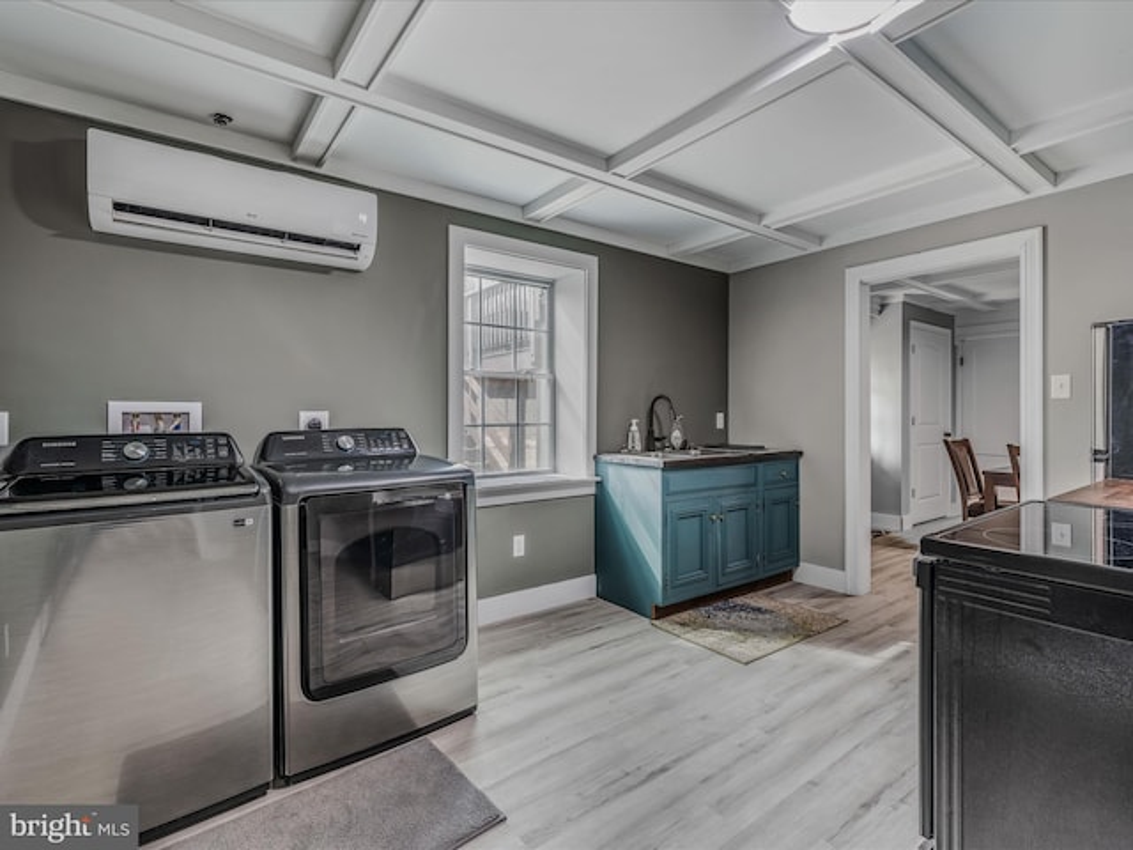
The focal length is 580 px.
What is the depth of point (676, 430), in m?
4.004
